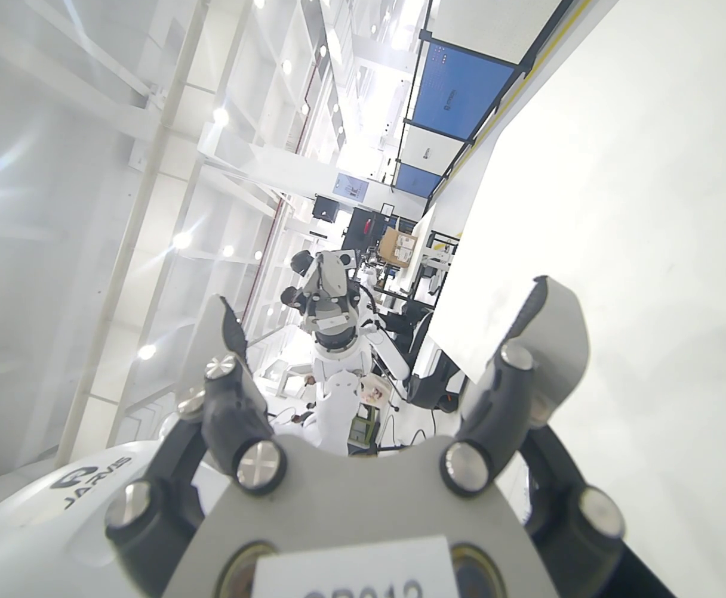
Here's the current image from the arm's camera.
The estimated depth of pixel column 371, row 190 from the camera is 5.61 m.
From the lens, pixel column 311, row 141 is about 6.45 m away.
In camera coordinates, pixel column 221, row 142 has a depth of 4.73 m.
